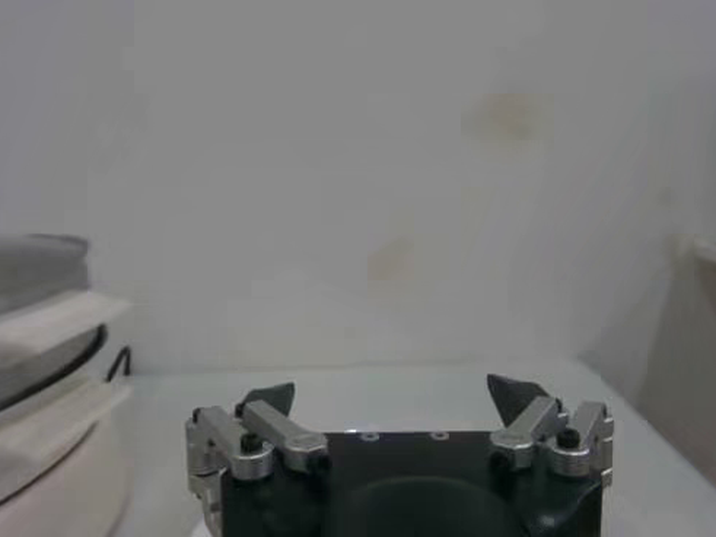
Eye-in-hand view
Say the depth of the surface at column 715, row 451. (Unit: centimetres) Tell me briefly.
The camera sees the surface at column 715, row 451 at a depth of 67.1 centimetres.

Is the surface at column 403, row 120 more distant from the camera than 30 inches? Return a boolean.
False

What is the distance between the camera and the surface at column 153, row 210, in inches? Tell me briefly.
The camera sees the surface at column 153, row 210 at a depth of 23.8 inches.

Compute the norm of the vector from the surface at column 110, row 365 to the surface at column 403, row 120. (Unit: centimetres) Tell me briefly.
Straight-line distance, the surface at column 110, row 365 to the surface at column 403, row 120: 50.0 centimetres.

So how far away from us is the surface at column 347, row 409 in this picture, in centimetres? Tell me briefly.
The z-distance from the camera to the surface at column 347, row 409 is 53.7 centimetres.

